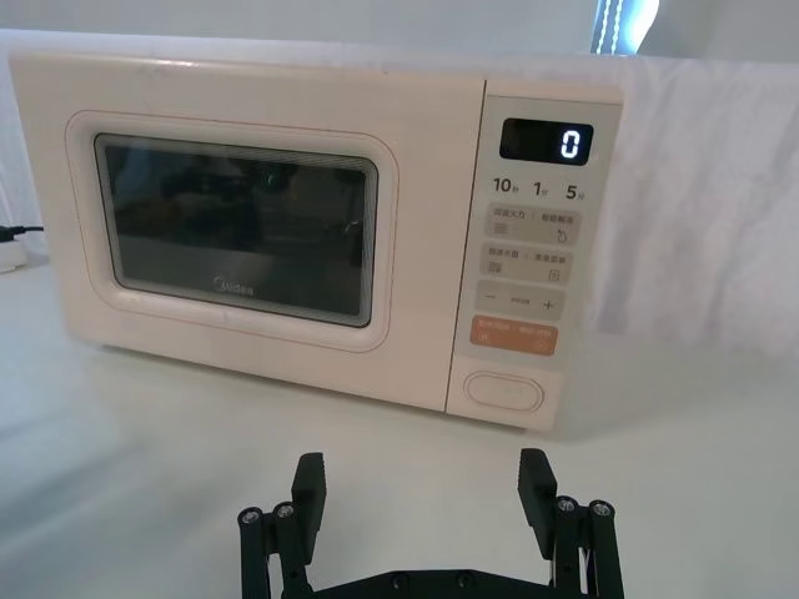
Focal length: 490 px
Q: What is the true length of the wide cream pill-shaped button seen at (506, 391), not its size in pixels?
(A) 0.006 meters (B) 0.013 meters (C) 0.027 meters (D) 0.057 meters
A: D
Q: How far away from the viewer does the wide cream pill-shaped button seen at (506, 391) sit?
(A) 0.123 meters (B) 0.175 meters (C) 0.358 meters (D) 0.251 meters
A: C
